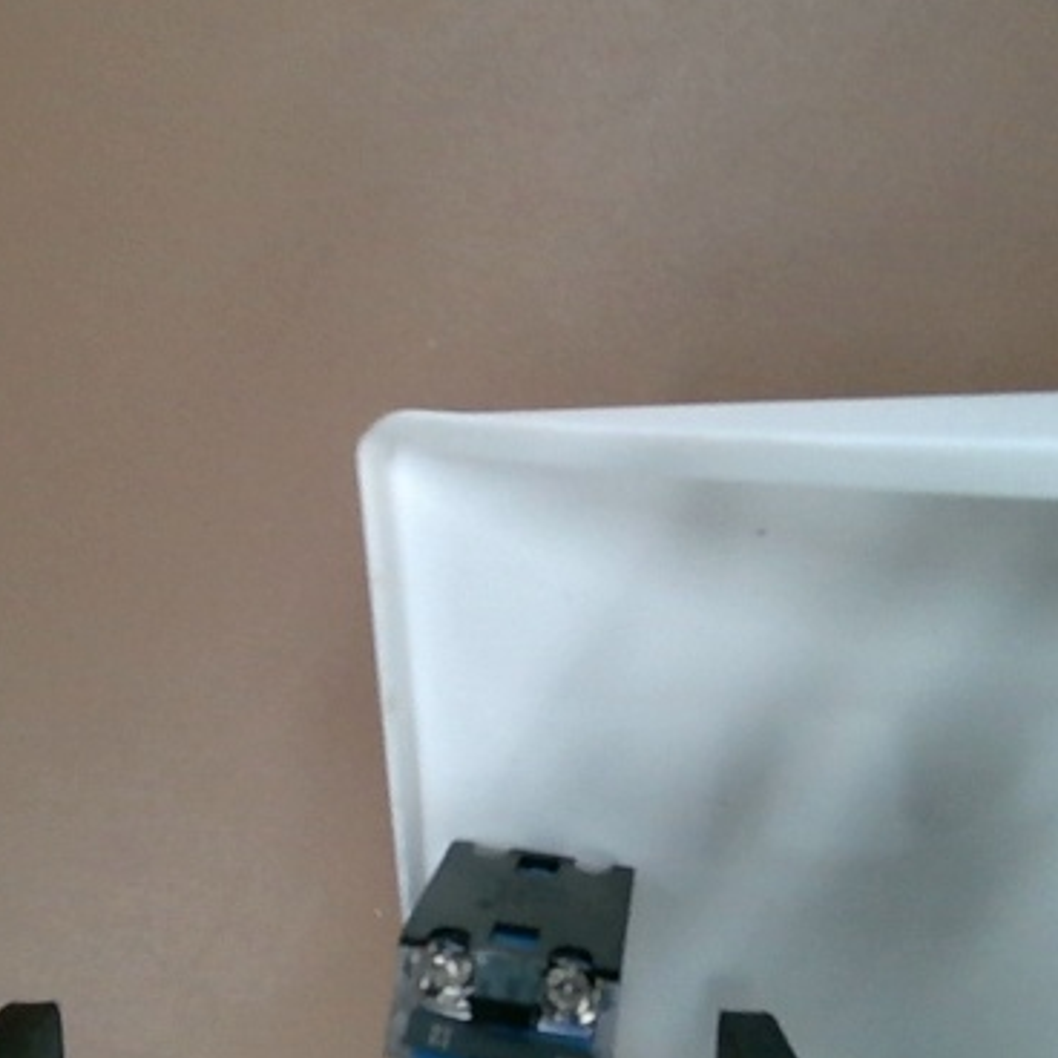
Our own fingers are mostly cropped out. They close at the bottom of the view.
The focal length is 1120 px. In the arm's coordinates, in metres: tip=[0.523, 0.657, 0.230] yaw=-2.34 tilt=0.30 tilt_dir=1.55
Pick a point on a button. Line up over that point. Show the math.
Button: pixel (510, 1045)
Where the gripper would land: (404, 1028)
Gap right in the picture ≈ 0.016 m
Gap up in the picture ≈ -0.003 m
Picture right, in the arm's axes = (cos(yaw), sin(yaw)) = (cos(-2.34), sin(-2.34)) = (-0.696, -0.718)
Picture up, in the arm's axes = (-sin(yaw), cos(yaw)) = (0.718, -0.696)
Move = gap right × picture right + gap up × picture up = 0.016 × (-0.696, -0.718) + (-0.003) × (0.718, -0.696) = (-0.013, -0.009) m
Target = tip + move = (0.523, 0.657) + (-0.013, -0.009) = (0.510, 0.648) m
Length of the move = √((-0.013)² + (-0.009)²) = 0.016 m
Lined up to begin with (within 0.02 m)? 0.016 < 0.02, so yes
